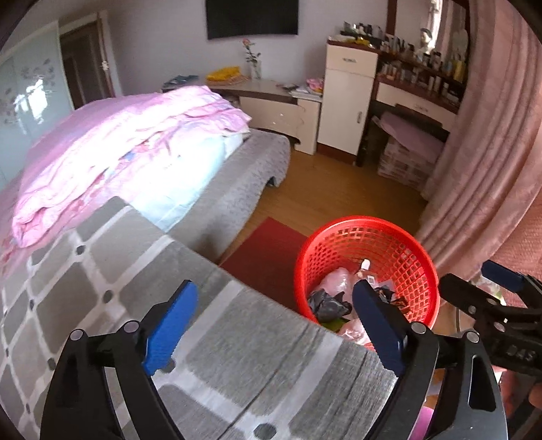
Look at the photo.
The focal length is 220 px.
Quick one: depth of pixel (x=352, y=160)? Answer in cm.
Approx. 133.6 cm.
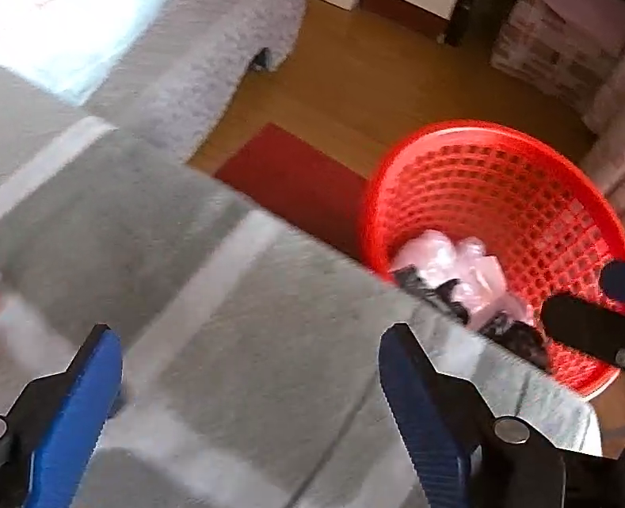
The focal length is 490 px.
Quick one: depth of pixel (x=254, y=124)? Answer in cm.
Approx. 103.9 cm.
